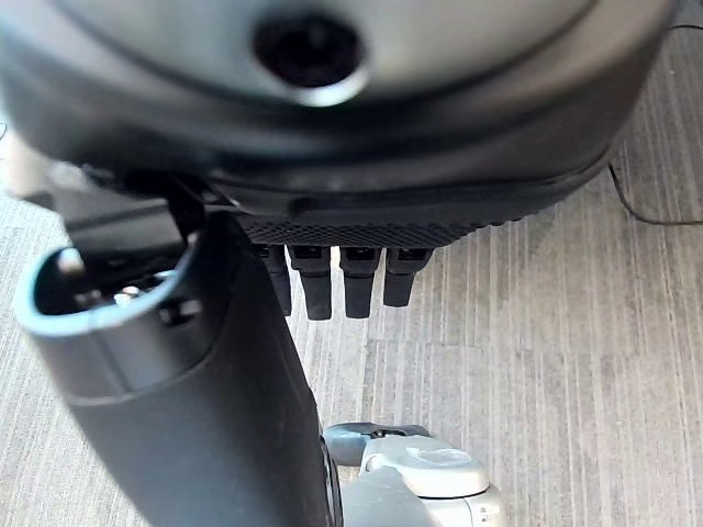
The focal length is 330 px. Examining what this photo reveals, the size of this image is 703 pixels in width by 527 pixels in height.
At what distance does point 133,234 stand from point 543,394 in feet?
2.25

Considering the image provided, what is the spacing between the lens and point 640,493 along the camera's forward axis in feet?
1.73

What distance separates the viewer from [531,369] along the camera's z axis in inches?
23.47

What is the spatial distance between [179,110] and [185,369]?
0.04 meters

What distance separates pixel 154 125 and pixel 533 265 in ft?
2.29

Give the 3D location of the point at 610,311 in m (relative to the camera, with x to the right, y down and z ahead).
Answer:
(0.464, 0.063, 0.590)

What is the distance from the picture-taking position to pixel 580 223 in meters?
0.63

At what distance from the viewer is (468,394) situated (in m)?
0.61

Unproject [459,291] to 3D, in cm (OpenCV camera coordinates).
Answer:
(21.5, 3.1, 64.9)

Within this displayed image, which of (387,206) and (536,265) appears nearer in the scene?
(387,206)

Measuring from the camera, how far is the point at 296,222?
0.223 ft

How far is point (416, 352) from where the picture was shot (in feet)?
2.10

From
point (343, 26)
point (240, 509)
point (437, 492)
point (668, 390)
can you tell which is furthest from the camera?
point (668, 390)

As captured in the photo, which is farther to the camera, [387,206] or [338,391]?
[338,391]

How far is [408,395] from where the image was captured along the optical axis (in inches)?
24.75

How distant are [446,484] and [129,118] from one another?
32.6cm

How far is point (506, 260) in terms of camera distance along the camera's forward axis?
2.110 feet

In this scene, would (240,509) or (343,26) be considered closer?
(343,26)

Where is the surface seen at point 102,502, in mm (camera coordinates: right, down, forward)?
(-416, 380, 549)

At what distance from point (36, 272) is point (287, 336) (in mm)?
44

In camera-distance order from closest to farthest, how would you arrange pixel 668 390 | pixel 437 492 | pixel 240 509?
pixel 240 509
pixel 437 492
pixel 668 390

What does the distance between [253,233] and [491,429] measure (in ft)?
2.11

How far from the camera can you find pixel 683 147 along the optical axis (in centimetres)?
61.6
